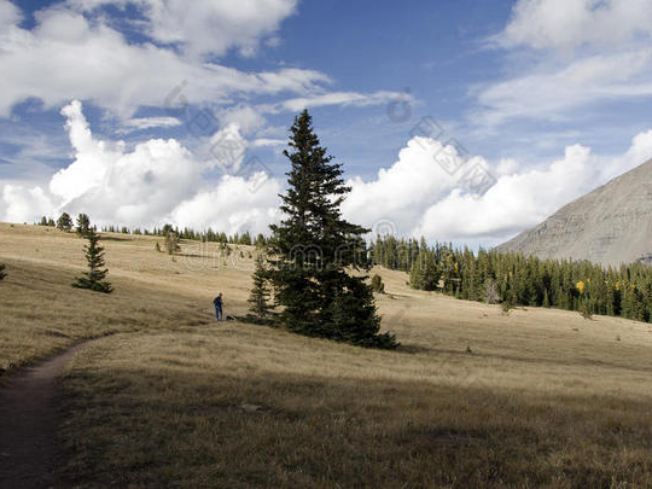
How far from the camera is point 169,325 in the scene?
3023 centimetres

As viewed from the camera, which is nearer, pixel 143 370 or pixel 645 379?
pixel 143 370

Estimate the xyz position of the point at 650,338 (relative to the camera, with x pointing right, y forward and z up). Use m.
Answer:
(47.97, 61.09, -13.98)

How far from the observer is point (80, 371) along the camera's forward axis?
14.4 meters

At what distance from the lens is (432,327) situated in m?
51.8

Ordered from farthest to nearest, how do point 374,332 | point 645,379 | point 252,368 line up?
point 374,332
point 645,379
point 252,368

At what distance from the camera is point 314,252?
29357 millimetres

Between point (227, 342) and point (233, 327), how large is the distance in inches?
267

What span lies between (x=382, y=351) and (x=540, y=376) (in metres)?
9.79

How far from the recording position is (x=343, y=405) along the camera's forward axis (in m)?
11.2

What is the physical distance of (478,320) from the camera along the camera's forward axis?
65.8 m

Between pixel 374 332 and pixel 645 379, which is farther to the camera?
pixel 374 332

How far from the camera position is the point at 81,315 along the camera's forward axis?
26.8m

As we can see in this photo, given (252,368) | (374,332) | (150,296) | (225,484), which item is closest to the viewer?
(225,484)

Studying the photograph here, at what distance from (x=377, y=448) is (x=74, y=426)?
6719 millimetres

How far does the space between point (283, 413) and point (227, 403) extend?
183 centimetres

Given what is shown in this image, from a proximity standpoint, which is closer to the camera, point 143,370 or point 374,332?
point 143,370

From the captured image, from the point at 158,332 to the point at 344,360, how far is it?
12.4 meters

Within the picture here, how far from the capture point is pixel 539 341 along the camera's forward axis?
46717mm

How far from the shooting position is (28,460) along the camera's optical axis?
25.3 ft

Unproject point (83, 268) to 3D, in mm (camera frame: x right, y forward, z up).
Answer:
(-38180, 64888, -3862)

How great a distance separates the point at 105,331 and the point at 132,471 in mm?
20316

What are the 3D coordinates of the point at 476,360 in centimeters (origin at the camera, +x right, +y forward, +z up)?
(1020, 2799, -789)
